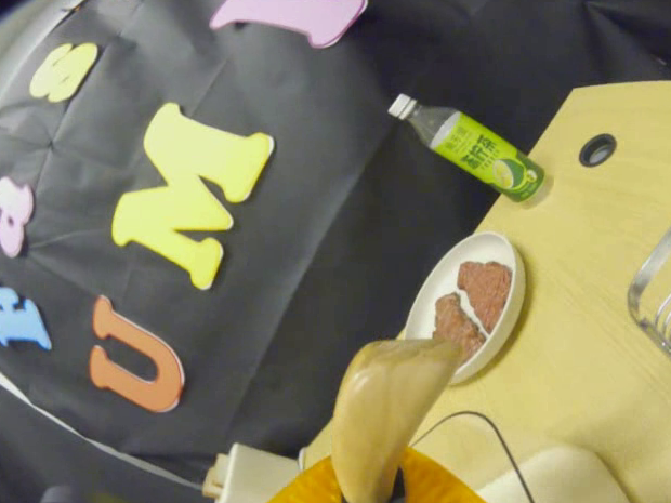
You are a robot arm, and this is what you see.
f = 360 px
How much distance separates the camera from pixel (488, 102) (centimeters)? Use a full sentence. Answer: Seen from the camera, pixel (488, 102) lies at a depth of 53.9 cm.
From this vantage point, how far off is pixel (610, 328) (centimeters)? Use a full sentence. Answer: The z-distance from the camera to pixel (610, 328) is 20.0 cm.
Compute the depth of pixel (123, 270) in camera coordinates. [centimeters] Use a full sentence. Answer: The depth of pixel (123, 270) is 65.6 cm.
